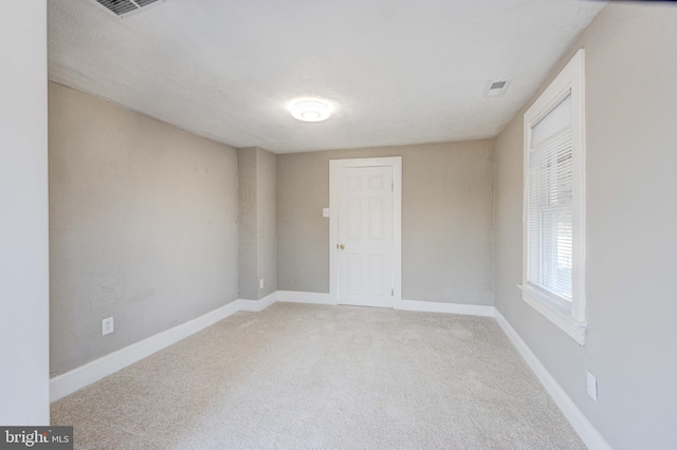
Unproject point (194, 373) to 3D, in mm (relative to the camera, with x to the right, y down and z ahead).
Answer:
(-1168, 1203, 2473)

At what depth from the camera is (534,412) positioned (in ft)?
6.46

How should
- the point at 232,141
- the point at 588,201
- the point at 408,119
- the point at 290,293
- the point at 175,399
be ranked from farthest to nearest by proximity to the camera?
the point at 290,293, the point at 232,141, the point at 408,119, the point at 175,399, the point at 588,201

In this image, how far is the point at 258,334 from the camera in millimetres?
3270

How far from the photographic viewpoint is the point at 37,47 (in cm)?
107

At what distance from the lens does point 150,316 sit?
2848 mm

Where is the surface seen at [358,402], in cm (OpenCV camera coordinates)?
(13, 121, 208)

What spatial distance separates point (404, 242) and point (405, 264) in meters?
0.30

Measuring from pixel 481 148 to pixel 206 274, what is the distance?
3.66 metres

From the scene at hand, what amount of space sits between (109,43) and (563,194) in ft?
9.62

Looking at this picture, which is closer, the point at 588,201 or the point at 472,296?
the point at 588,201

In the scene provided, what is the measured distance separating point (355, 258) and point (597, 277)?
2944 millimetres

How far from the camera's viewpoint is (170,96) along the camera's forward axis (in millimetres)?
2436

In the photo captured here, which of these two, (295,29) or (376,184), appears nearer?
(295,29)

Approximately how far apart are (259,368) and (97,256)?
1.57 m

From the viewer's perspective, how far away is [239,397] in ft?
7.01

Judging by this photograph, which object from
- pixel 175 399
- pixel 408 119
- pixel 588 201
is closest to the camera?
pixel 588 201

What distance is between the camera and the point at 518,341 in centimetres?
282

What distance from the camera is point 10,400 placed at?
3.30 feet

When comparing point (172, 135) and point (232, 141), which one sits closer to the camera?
point (172, 135)

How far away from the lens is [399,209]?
4102 millimetres

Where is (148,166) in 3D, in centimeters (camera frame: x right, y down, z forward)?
(-177, -55, 285)

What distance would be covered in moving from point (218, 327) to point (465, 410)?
104 inches
